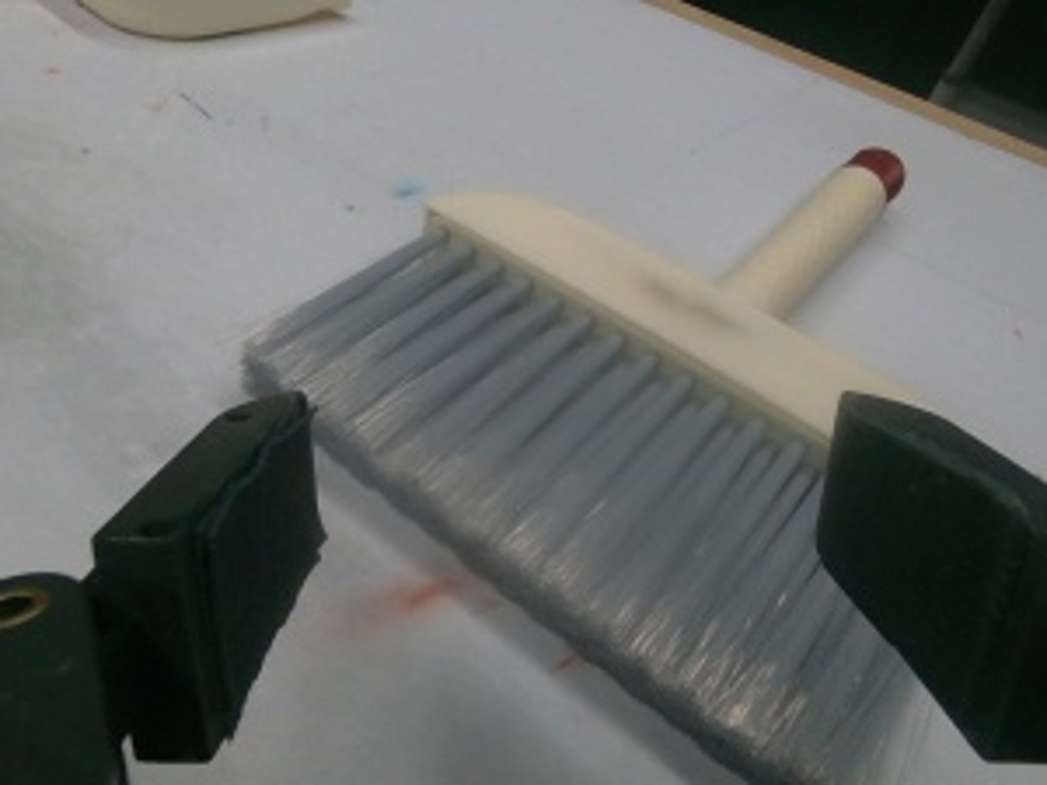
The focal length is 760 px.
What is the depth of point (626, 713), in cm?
13.9
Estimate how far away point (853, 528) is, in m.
0.092
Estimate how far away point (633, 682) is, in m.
0.136
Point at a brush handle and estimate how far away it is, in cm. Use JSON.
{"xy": [821, 232], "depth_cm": 24.2}
